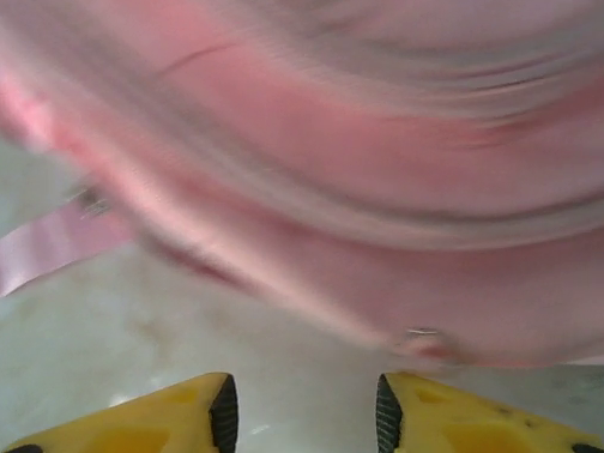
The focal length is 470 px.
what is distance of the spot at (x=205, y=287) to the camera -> 186 mm
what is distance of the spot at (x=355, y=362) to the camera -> 166 mm
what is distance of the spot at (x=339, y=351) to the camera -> 168 mm
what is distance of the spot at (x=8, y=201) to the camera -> 220 mm
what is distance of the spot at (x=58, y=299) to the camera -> 200 mm
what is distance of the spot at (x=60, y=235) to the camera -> 208 mm
